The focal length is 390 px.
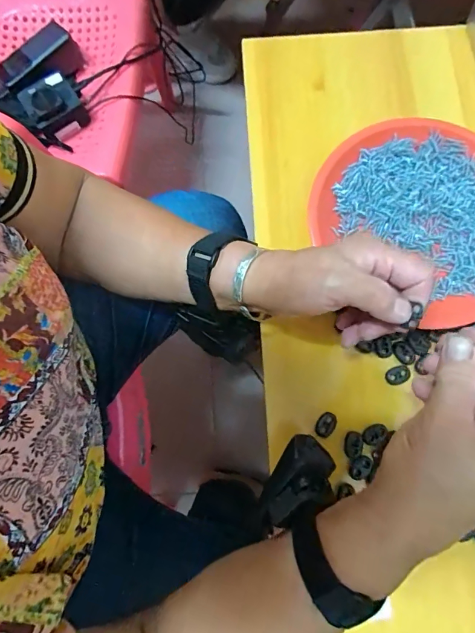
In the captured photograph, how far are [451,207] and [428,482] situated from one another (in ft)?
0.874

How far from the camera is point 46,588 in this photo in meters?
0.214

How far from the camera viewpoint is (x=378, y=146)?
1.191ft

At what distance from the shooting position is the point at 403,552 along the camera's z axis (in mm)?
200

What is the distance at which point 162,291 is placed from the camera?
32.6cm

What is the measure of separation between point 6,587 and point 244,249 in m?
0.242

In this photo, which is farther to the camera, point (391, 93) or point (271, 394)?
point (391, 93)

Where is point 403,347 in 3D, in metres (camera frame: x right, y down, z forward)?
(0.147, 0.028, 0.341)

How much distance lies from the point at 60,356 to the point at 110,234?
111 millimetres

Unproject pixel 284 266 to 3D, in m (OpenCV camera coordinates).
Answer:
(0.033, -0.034, 0.264)

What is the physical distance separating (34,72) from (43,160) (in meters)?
0.384

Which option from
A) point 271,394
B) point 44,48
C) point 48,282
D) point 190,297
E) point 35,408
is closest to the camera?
point 35,408

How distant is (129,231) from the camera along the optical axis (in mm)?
317

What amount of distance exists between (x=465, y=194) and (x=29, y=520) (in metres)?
0.425

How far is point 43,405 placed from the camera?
242 mm

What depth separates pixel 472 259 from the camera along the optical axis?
0.350 meters

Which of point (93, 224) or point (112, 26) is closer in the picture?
point (93, 224)

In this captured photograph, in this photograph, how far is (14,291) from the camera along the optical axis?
0.243m

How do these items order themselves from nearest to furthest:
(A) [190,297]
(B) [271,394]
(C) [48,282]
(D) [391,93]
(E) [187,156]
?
(C) [48,282] < (A) [190,297] < (B) [271,394] < (D) [391,93] < (E) [187,156]

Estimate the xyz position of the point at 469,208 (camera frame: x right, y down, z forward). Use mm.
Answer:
(216, -101, 357)

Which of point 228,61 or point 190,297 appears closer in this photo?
point 190,297

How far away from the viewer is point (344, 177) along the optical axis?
1.179ft
